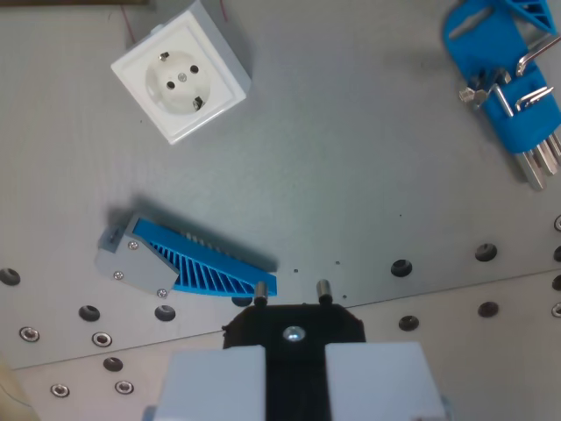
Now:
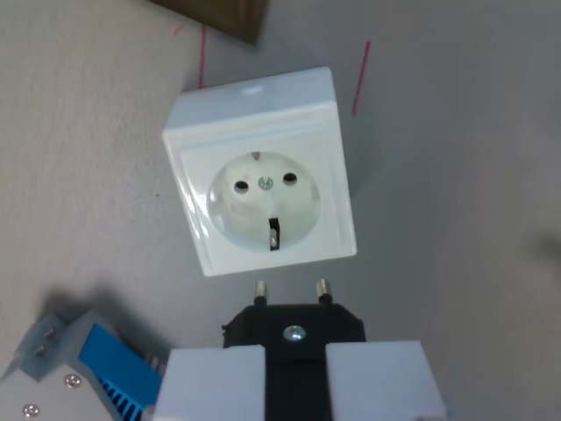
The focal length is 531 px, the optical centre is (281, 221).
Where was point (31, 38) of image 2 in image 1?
[37, 54]
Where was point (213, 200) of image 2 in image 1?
[153, 94]
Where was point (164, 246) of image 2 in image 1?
[159, 152]
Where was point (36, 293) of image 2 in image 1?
[101, 213]
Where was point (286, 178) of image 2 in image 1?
[192, 70]
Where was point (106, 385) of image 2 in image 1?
[156, 246]
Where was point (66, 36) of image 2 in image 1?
[54, 45]
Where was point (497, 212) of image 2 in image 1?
[346, 48]
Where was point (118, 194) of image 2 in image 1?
[119, 129]
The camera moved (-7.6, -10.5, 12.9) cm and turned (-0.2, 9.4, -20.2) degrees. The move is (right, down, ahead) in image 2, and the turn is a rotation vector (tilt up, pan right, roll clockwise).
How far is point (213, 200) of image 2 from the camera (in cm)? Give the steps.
In image 1: (153, 94)
Lens distortion: small
With the camera's turn undone = (153, 94) rotated by (0.2, -9.4, 20.2) degrees = (114, 32)
Disparity in y = 32 − 200 = -168 px
Pixels from centre = 32 − 221 = -189 px
Depth = (focal length × move down − pixels from centre × move ahead) ÷ disparity = (531 × (-10.5) − (-189) × 12.9) ÷ (-168) = (-5575.5 − (-2438.1)) ÷ (-168) = -3137.4 ÷ (-168) = 18.7 cm
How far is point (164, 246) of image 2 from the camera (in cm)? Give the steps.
In image 1: (159, 152)
Lens distortion: small
With the camera's turn undone = (159, 152) rotated by (0.2, -9.4, 20.2) degrees = (99, 91)
Disparity in y = 91 − 246 = -155 px
Pixels from centre = 91 − 221 = -130 px
Depth = (focal length × move down − pixels from centre × move ahead) ÷ disparity = (531 × (-10.5) − (-130) × 12.9) ÷ (-155) = (-5575.5 − (-1677)) ÷ (-155) = -3898.5 ÷ (-155) = 25.2 cm
